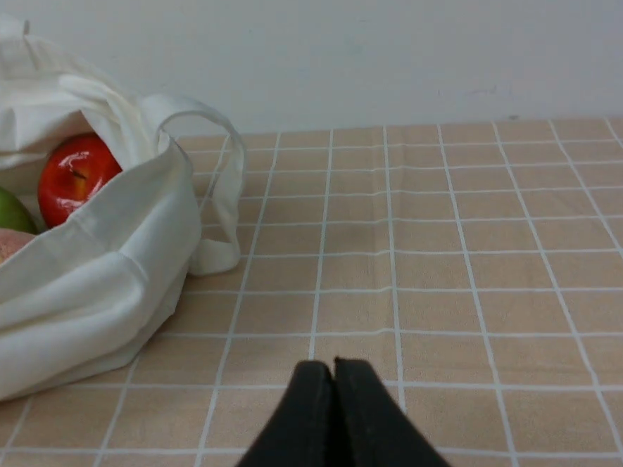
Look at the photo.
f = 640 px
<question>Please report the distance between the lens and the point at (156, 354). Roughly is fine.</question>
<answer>Roughly 37cm</answer>
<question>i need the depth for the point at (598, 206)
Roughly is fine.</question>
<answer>Roughly 49cm</answer>
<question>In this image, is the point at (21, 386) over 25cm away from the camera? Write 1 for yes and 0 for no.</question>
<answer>1</answer>
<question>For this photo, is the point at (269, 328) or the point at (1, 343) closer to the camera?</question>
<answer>The point at (1, 343)</answer>
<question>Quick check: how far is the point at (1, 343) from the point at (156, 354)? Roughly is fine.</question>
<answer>Roughly 9cm</answer>
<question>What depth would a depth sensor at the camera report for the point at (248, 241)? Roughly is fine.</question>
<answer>Roughly 46cm</answer>
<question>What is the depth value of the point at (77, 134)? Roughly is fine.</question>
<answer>Roughly 41cm</answer>
